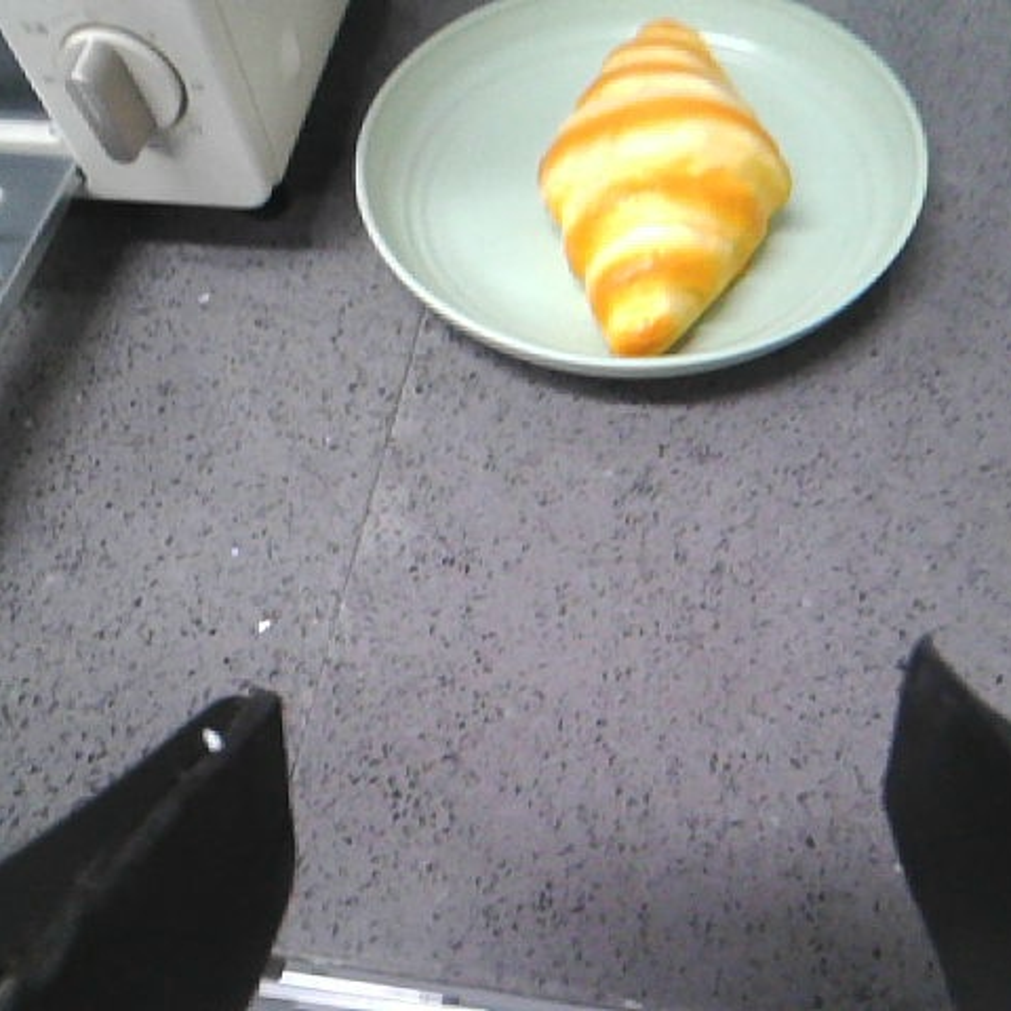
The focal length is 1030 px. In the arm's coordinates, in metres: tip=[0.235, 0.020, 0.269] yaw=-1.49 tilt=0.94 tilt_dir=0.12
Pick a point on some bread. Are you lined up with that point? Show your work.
Bread: pixel (664, 177)
Going straight down, the gripper lands at: (626, 977)
Offset right in the image ≈ 0.023 m
Offset up in the image ≈ 0.221 m
Image right, in the arm's axes = (cos(yaw), sin(yaw)) = (cos(-1.49), sin(-1.49)) = (0.081, -0.997)
Image up, in the arm's axes = (-sin(yaw), cos(yaw)) = (0.997, 0.081)
Move = offset right * image right + offset up * image up = 0.023 * (0.081, -0.997) + 0.221 * (0.997, 0.081) = (0.222, -0.005) m
Goal = tip + move = (0.235, 0.020) + (0.222, -0.005) = (0.457, 0.015) m
Length of the move = sqrt(0.222^2 + (-0.005)^2) = 0.222 m
Lined up (within 0.02 m)? 0.222 >= 0.02, so no
